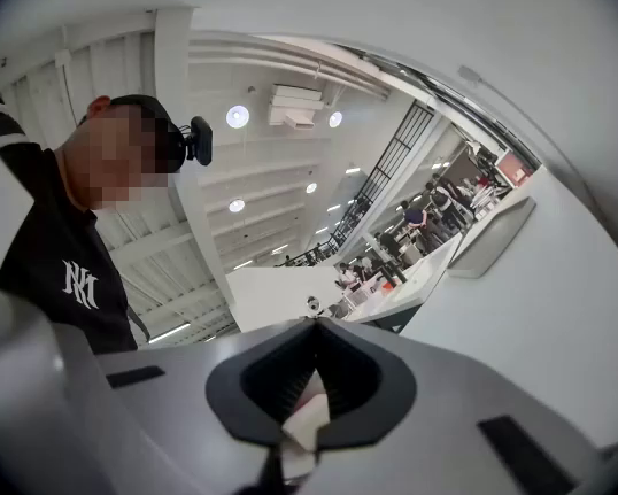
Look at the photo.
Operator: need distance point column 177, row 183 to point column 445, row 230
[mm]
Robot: That's roughly 4976 mm.
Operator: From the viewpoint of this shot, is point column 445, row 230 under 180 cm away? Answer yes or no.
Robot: no
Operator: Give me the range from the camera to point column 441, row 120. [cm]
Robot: 326.1 cm or so.
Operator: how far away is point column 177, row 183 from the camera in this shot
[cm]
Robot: 122.1 cm.
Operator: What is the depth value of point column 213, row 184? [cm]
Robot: Estimated at 431.1 cm.
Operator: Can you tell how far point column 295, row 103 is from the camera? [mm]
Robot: Close to 3611 mm.
